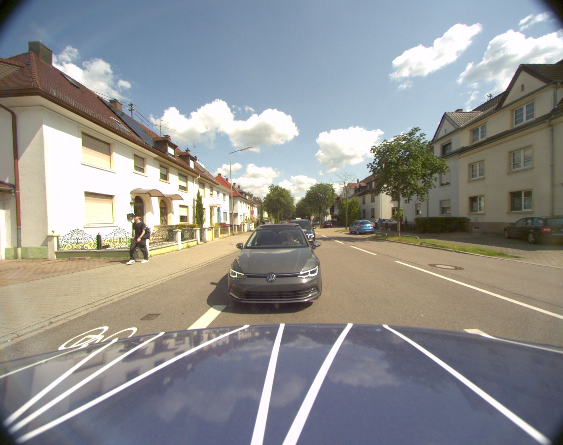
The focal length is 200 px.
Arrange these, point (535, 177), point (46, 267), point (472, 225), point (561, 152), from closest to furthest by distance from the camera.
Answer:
point (46, 267) < point (561, 152) < point (535, 177) < point (472, 225)

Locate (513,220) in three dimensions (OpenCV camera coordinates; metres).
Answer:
(16.94, -0.17, 14.56)

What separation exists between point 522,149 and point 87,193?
1047 inches

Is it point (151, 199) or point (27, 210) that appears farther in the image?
point (151, 199)

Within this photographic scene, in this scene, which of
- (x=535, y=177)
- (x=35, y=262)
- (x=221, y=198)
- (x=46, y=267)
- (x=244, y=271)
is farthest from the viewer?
(x=221, y=198)

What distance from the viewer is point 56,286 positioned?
5096 millimetres

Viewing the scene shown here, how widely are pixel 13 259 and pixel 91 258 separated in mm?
3098

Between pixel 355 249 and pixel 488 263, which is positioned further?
pixel 355 249

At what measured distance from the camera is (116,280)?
5.71m

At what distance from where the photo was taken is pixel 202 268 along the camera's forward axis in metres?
7.35

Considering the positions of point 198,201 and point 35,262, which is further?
point 198,201

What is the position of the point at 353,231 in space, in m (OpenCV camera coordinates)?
(7.87, 0.95, 22.01)

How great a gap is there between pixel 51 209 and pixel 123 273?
201 inches

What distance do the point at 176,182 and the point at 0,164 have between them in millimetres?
9700

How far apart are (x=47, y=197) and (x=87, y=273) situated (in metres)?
4.36

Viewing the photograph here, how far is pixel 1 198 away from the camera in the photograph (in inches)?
313

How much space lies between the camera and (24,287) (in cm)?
497

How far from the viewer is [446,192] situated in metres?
20.6

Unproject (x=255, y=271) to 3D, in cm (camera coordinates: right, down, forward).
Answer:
(-47, 86, 347)

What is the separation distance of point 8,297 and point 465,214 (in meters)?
27.1

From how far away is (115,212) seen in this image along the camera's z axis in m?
11.2

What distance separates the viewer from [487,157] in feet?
53.7

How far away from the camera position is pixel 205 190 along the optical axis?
23419 mm
